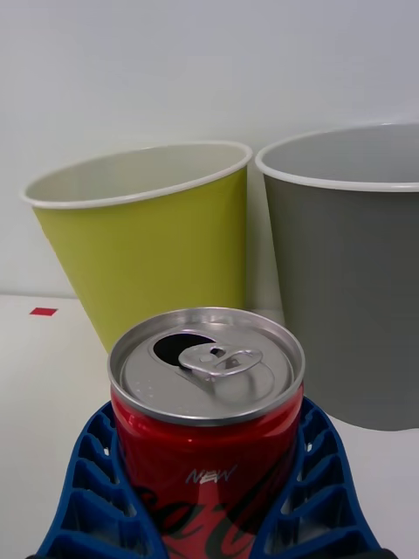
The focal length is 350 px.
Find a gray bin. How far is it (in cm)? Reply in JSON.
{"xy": [349, 288], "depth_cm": 23.0}
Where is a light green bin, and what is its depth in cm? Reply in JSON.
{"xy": [147, 244], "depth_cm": 25.3}
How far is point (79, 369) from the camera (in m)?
0.433
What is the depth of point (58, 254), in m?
0.295
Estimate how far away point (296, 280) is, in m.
0.268
